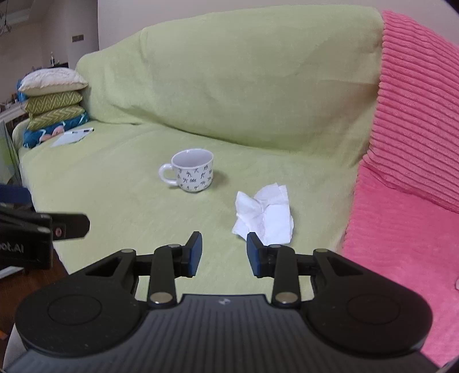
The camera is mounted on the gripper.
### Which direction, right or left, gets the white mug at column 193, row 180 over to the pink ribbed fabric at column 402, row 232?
right

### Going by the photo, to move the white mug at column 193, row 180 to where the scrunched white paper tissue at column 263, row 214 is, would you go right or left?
right

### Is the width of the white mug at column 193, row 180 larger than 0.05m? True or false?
true

